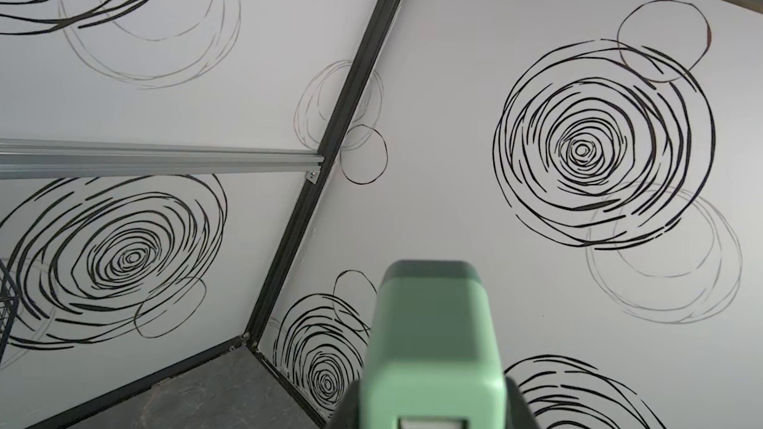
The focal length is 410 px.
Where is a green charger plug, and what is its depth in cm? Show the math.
Location: (434, 380)
Edges: (359, 391), (506, 391)
Apparent span = 506 - 359 = 147 px
True span: about 2.6 cm
Depth = focal length * true span / apparent span = 410 * 2.6 / 147 = 7.3 cm
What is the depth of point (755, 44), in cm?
56.1
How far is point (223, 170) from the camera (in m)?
0.676
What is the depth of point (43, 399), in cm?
61.1
